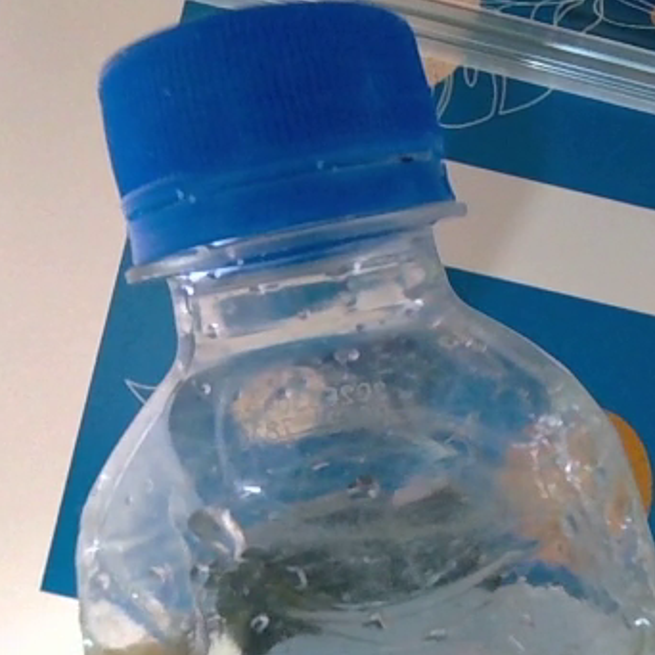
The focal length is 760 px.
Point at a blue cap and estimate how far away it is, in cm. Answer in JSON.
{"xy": [269, 117], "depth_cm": 7.3}
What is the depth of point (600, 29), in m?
0.727
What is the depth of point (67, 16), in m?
0.756
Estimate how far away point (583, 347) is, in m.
0.771
